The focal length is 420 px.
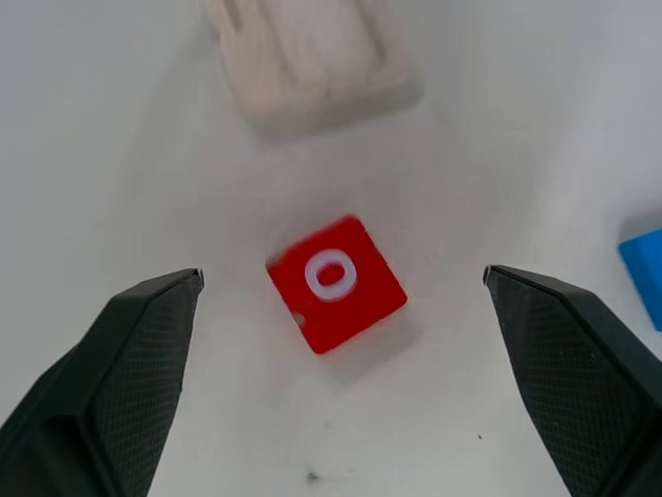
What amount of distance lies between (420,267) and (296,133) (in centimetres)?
6.5

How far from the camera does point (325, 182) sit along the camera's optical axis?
0.145 m

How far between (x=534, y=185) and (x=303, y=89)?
3.59 inches

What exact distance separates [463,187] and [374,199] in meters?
0.032

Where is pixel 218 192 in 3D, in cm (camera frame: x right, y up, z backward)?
(-3.9, 2.0, -14.3)

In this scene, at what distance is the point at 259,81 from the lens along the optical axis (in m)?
0.152

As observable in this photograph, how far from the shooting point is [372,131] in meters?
0.151

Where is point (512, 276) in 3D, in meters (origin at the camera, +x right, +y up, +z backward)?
(0.041, -0.006, -0.093)

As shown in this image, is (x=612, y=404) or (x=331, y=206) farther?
(x=331, y=206)

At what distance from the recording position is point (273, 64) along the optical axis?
0.504 ft

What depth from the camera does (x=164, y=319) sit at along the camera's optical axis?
0.080m

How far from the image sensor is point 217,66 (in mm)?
153

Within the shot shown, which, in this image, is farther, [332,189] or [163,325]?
[332,189]

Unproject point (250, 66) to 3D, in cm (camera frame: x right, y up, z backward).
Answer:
(-3.0, 6.8, -15.3)

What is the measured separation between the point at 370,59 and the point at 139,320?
129 millimetres

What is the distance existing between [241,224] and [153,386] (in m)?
0.074

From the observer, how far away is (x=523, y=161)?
0.494 feet

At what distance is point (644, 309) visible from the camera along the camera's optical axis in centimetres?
14.1

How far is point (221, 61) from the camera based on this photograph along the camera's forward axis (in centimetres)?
15.3

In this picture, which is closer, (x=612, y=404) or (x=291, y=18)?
(x=612, y=404)

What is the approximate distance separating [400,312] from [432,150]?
61 mm
